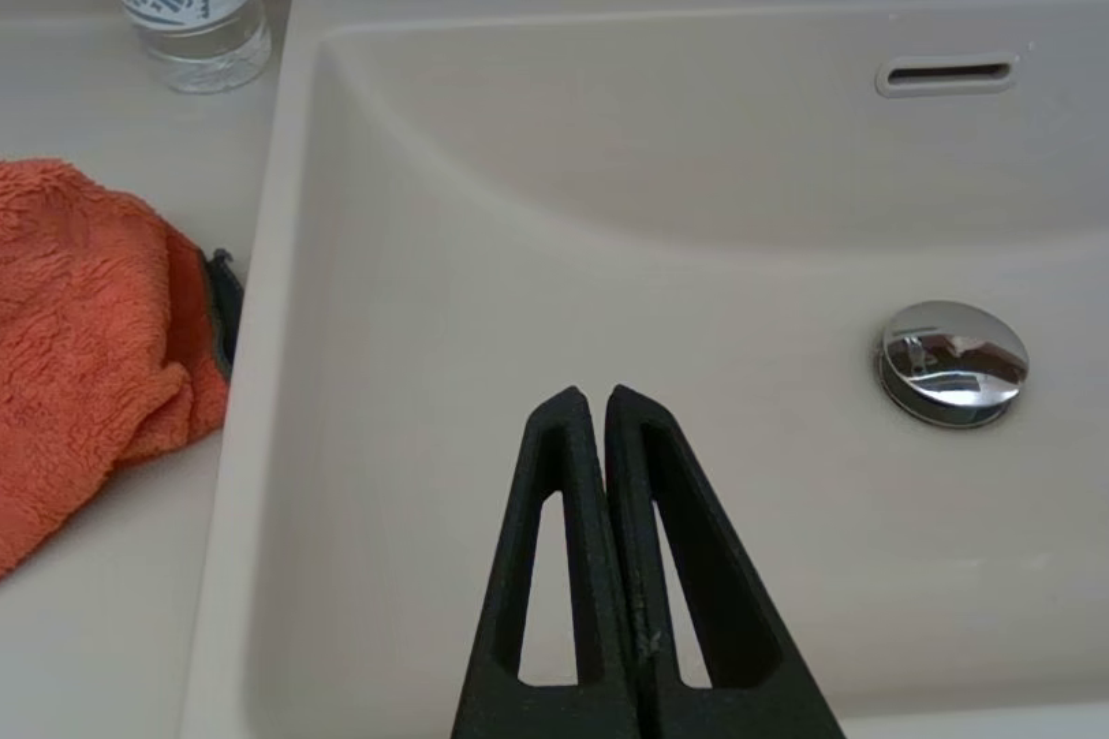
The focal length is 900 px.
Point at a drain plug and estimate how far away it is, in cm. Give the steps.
Pixel: (952, 362)
Edge pixels: (879, 341), (1022, 389)
Apparent span = √((1022 - 879)² + (389 - 341)²) = 151 px
Real span ≈ 6.6 cm
Depth = focal length × real span / apparent span = 900 × 6.6 / 151 = 39.3 cm
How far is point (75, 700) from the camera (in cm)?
28.7
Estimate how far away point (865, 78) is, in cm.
42.6
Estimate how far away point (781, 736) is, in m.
0.081
